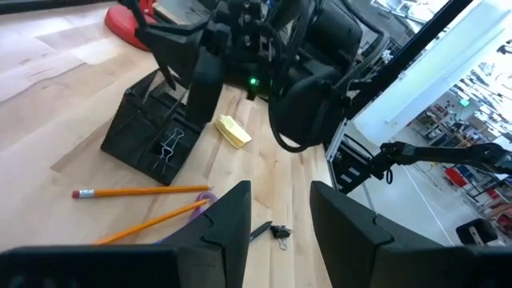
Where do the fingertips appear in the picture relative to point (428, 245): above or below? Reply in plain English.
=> The fingertips appear above point (428, 245) in the picture.
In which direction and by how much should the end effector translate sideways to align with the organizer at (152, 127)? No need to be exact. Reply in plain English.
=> Seen from the wrist camera, the organizer at (152, 127) is offset from the fingertips by 0.16 metres left.
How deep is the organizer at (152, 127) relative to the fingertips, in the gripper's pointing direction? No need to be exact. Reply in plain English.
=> Along where the gripper points, the separation between its tips and the organizer at (152, 127) is 0.25 metres.
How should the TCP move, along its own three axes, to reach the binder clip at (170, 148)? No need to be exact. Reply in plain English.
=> Measured from the fingertips in gripper coordinates, the binder clip at (170, 148) lies 0.14 metres left, 0.07 metres down and 0.25 metres forward.
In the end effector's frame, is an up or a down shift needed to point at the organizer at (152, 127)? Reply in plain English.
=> To aim directly at the organizer at (152, 127), the end effector must shift, in its own frame, down.
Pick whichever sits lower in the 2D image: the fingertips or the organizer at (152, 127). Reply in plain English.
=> In the 2D image, the fingertips appear lower than the organizer at (152, 127).
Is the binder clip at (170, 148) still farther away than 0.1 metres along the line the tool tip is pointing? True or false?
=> true
